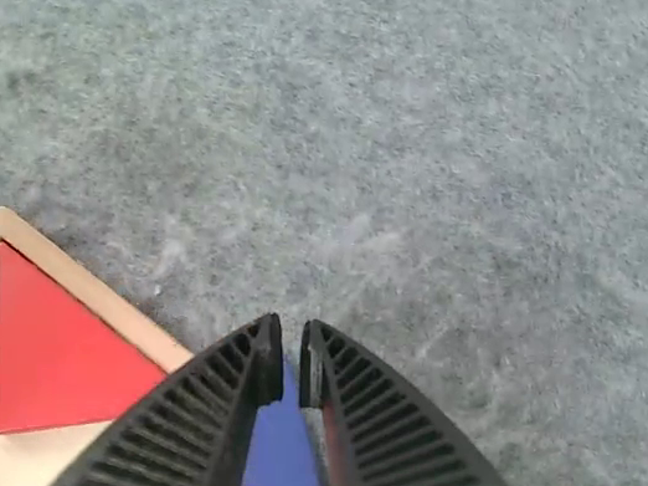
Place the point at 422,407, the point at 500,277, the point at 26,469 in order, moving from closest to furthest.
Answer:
the point at 422,407 → the point at 26,469 → the point at 500,277

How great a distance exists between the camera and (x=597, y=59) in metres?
0.29

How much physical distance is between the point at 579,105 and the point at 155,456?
0.868ft

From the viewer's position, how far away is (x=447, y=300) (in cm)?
23.4

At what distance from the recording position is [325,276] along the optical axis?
228 mm

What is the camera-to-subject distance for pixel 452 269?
0.782 ft

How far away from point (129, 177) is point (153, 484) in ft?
0.54

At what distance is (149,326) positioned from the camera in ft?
0.66

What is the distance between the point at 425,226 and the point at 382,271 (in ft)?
0.09

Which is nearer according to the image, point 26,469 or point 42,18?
point 26,469

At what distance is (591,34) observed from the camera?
29.7cm

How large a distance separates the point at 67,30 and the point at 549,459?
0.26 m

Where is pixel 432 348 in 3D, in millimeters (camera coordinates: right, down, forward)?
(43, 42, 226)

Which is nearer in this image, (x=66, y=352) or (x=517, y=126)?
(x=66, y=352)

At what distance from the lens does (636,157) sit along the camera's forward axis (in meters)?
0.28

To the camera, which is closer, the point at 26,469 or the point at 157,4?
the point at 26,469

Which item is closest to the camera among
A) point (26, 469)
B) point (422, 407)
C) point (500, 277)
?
point (422, 407)

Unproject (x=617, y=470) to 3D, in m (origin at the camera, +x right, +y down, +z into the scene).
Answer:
(0.113, 0.087, 0.221)

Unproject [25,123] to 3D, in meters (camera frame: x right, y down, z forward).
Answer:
(-0.120, -0.048, 0.226)

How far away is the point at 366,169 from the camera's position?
0.25m

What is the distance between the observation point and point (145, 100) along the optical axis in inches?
9.42

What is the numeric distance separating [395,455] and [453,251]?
158 millimetres

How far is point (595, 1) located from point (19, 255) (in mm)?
304
